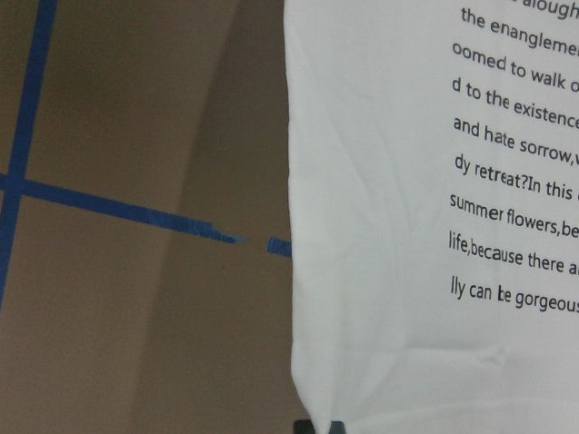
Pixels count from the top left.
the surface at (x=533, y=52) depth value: 226 mm.
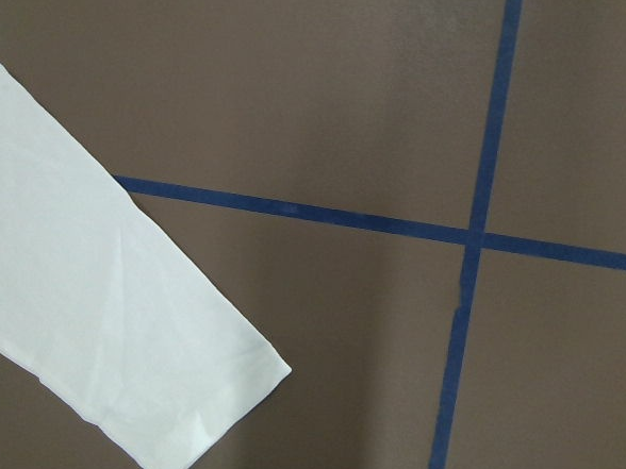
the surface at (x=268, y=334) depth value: 332 mm.
